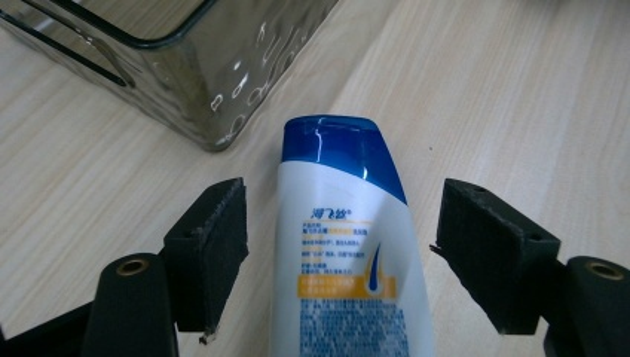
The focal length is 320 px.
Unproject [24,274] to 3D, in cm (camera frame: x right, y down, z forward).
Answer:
(-12.7, 4.2, 14.0)

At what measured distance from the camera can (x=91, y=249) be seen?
144 mm

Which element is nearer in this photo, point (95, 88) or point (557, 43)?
point (95, 88)

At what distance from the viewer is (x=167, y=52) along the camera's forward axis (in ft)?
0.302

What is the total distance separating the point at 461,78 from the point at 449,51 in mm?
19

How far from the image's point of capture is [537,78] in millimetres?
183

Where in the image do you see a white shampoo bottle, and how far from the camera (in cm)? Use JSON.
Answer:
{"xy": [349, 274], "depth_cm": 11.0}

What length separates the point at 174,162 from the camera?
15.9 centimetres

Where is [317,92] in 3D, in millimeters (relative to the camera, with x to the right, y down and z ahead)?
(2, -46, 175)

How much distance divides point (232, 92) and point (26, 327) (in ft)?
0.428

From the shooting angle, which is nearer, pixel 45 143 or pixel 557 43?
pixel 45 143

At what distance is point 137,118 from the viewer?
16.6 cm

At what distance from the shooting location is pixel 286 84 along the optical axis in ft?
0.578

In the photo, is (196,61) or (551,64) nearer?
(196,61)

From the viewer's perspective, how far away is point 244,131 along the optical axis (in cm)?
16.6

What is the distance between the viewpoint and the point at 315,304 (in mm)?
106

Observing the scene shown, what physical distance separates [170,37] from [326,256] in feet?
0.272

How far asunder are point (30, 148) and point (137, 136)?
0.171ft
